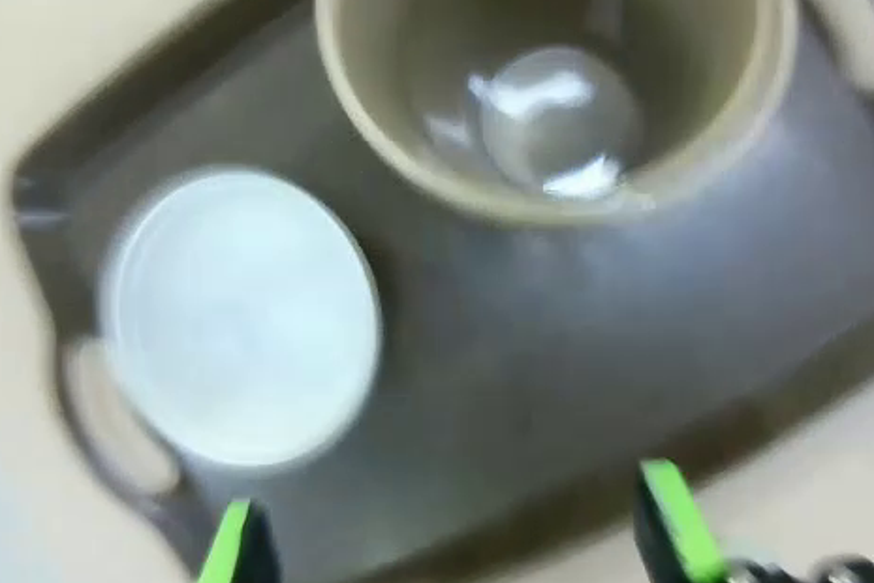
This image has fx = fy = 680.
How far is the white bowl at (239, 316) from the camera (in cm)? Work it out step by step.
Physical span ~ 13.0 cm
Opposite edges: (143, 220), (348, 425)
Span in the image = sqrt((348 - 143)**2 + (425 - 220)**2) = 290 px
Depth = focal length * physical span / span in the image = 680 * 13.0 / 290 = 30.5 cm
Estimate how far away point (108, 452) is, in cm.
30.9
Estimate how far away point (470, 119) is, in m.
0.272
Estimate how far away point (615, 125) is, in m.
0.269
